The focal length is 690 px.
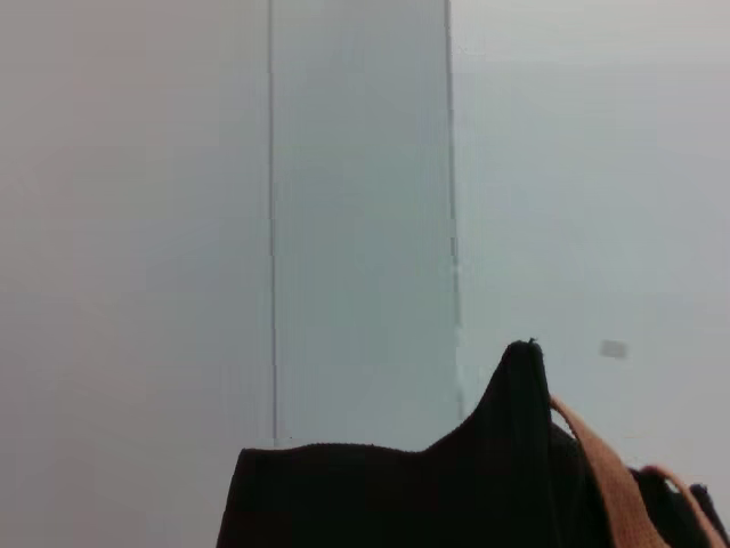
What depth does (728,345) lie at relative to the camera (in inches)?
33.63

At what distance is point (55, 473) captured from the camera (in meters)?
0.433

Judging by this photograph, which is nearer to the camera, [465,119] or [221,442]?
[221,442]

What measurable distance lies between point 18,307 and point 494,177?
2.350 feet

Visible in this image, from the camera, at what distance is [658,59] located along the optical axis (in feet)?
2.985

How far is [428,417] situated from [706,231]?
1.372 ft

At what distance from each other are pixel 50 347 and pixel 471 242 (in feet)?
2.207

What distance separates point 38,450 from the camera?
0.424 meters

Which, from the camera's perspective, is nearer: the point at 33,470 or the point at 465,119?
the point at 33,470

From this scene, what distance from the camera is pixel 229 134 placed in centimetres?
59.6

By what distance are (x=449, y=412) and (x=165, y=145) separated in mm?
580

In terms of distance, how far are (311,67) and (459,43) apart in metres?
0.394

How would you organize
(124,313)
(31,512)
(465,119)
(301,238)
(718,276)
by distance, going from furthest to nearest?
(465,119) > (718,276) > (301,238) > (124,313) > (31,512)

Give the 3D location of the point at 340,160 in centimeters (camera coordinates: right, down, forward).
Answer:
(-1.8, -12.6, 74.4)

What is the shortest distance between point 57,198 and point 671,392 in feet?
2.454

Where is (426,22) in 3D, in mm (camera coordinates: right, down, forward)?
(93, -347, 949)

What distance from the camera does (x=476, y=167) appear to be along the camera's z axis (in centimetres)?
100.5

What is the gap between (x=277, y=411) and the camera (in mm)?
626

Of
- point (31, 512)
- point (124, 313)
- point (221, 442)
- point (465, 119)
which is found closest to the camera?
point (31, 512)

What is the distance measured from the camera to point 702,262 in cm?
87.2

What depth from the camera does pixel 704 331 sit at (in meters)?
0.866

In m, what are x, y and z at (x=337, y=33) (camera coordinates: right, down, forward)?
(-0.022, -0.261, 0.749)

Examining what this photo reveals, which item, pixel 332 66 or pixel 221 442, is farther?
pixel 332 66
